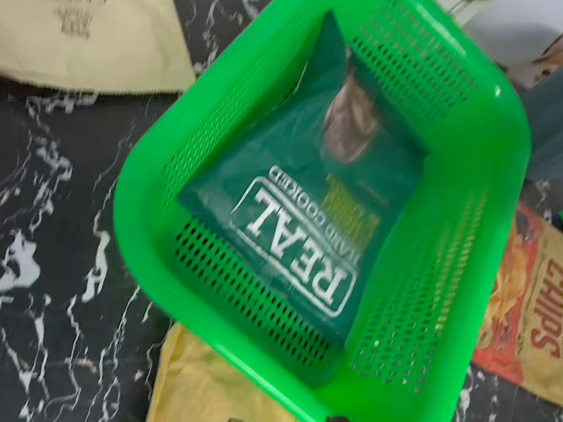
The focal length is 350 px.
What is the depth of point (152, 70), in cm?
31.8
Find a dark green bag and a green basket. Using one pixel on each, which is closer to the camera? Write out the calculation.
Dark green bag: pixel (304, 193), depth ≈ 31.5 cm
Green basket: pixel (389, 381), depth ≈ 26.9 cm
Depths: 26.9 < 31.5
Closer: green basket
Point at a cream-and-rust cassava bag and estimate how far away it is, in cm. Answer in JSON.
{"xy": [60, 13], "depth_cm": 29.3}
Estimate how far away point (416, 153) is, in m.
0.398
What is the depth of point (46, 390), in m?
0.242
